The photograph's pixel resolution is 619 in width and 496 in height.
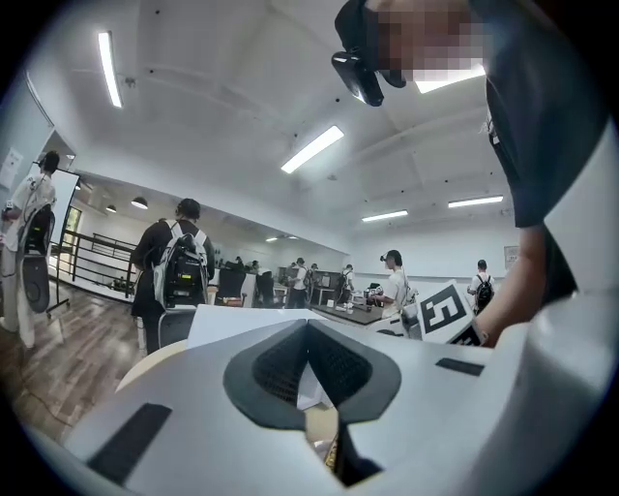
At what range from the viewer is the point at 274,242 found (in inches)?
276.60

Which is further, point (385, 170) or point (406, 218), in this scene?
point (406, 218)

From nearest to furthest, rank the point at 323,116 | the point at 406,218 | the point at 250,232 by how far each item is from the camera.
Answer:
the point at 323,116
the point at 406,218
the point at 250,232

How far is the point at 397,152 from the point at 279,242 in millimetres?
5910

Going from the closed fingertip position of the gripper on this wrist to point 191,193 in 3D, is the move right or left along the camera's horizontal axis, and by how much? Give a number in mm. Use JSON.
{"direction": "left", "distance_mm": 2370}

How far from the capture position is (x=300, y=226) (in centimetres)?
429.2

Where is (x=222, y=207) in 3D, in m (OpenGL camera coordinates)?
(-1.837, 0.878, -2.861)

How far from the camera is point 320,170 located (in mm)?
3298

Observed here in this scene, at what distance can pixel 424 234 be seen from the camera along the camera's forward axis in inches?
156.69

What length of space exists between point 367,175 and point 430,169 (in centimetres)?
147.5

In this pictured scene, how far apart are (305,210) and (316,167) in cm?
145.6

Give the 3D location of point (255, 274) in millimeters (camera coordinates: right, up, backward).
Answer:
(-1135, -581, -3079)

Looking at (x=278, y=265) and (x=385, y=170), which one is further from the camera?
(x=278, y=265)

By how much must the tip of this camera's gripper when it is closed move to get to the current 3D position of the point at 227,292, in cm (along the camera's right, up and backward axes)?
(-154.6, -79.3, -244.6)

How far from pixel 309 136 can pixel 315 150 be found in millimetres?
1023

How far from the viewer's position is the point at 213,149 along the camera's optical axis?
2.62 meters

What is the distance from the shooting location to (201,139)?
7.857ft

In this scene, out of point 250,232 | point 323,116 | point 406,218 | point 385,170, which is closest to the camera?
point 323,116

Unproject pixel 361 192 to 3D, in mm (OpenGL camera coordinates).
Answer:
(1489, 1554, -3783)

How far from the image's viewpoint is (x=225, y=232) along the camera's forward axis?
6140 millimetres

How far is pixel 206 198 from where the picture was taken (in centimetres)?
262.1

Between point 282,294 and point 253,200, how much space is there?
8.253 ft

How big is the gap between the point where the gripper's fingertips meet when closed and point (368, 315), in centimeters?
201.7

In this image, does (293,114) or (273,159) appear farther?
(273,159)

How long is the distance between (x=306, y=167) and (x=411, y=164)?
2.40 metres

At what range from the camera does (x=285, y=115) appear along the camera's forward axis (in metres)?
2.09

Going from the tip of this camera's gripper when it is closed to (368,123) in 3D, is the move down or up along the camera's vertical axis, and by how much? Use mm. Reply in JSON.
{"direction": "up", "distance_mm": 2219}
